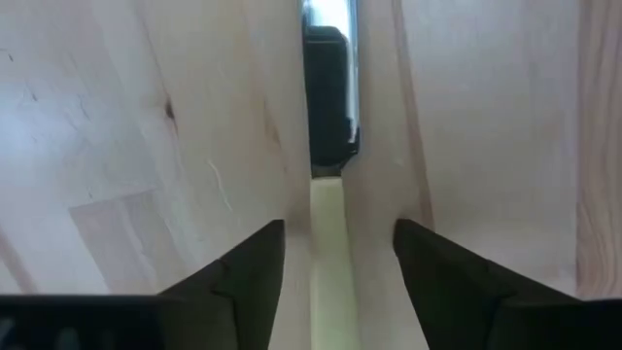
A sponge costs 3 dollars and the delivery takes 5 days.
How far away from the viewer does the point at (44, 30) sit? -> Close to 8 cm.
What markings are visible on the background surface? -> It has wood grain streaks and a small dark knot.
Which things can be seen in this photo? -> Slim tool-like object, wooden surface, black gripper fingers
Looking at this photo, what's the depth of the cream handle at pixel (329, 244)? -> Approximately 9 cm.
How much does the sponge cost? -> The sponge costs 3 dollars.
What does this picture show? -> A slim object with a pale yellowish part, a black part and a shiny end lies on a wooden surface between two black gripper fingers.
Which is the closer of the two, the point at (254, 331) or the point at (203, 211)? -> The point at (254, 331) is closer to the camera.
